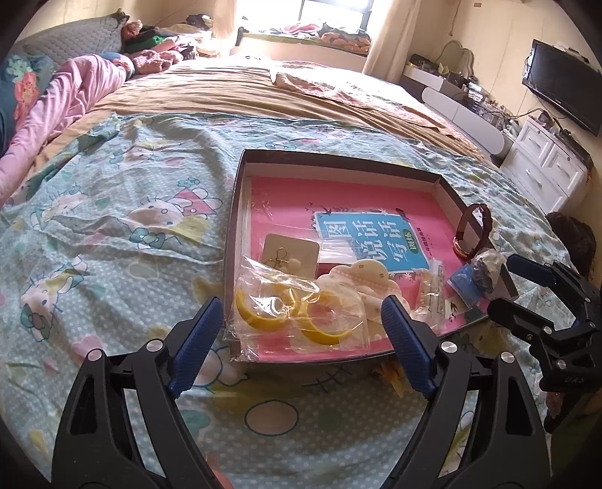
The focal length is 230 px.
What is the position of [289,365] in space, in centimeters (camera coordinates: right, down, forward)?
(-0.8, 8.7, 14.4)

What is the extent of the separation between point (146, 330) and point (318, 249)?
0.14 meters

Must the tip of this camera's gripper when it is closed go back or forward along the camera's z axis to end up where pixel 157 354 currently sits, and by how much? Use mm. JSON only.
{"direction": "back", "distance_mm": 67}

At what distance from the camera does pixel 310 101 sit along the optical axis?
0.56 metres

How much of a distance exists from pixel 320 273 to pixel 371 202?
149mm

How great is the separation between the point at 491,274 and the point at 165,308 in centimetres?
30.1

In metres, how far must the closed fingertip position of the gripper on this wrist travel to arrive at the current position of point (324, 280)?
0.04

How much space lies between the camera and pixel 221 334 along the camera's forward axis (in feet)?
0.49

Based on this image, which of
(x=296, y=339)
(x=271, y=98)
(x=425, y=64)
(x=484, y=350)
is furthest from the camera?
(x=425, y=64)

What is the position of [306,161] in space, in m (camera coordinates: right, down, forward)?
(0.006, -0.097, 0.275)

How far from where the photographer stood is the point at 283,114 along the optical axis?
1.524 feet

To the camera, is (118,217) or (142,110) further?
(142,110)

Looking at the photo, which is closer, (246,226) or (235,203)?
(235,203)

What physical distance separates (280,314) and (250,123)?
0.40m

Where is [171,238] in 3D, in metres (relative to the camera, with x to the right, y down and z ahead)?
(-0.120, -0.001, 0.192)

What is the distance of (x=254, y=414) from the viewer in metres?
0.11

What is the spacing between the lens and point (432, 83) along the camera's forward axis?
156.8cm

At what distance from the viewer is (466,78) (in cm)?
141.0

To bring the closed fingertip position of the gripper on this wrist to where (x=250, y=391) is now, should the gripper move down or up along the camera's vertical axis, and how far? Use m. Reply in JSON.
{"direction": "down", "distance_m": 0.064}

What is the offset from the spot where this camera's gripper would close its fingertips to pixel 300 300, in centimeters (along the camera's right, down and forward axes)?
(0.0, 0.0, 0.1)

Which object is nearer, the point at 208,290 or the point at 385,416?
the point at 385,416

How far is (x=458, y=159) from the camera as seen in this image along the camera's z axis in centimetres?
50.4

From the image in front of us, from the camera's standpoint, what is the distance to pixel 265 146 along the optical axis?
0.35 meters

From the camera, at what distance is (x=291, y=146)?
14.40 inches

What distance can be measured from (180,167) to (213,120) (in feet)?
0.60

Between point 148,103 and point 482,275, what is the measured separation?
31.46 inches

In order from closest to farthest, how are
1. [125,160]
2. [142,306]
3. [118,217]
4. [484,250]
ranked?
[142,306], [118,217], [484,250], [125,160]
